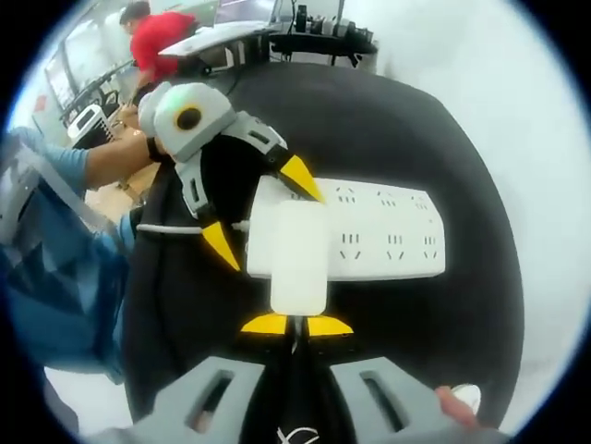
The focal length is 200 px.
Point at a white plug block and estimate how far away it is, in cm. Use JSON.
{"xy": [298, 256], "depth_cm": 10.6}
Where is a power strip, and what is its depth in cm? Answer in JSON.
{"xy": [386, 235], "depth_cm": 16.5}
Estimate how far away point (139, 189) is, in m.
1.062
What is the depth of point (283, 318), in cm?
9.2
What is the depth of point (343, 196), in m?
0.182
